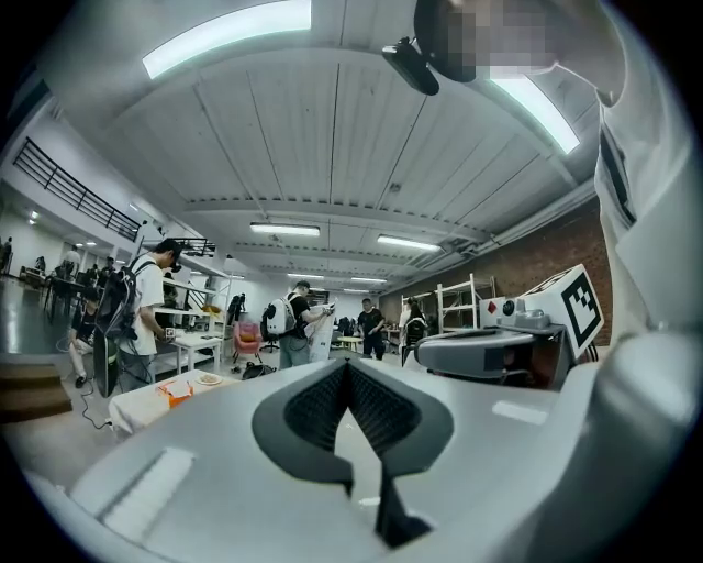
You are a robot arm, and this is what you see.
Query: Camera distance of the spot at 425,155?
Result: 5.0 ft
Query: Distance, the spot at 305,196 to the spot at 392,185?
Result: 4.2 ft
Query: Distance of the spot at 316,294 from the lens?
Result: 17.1 ft
Query: How far from the camera would you say the spot at 392,185 is?
Result: 6.7 ft
Query: How far is the spot at 305,196 from me, looking through this camera?
Result: 7.6 ft
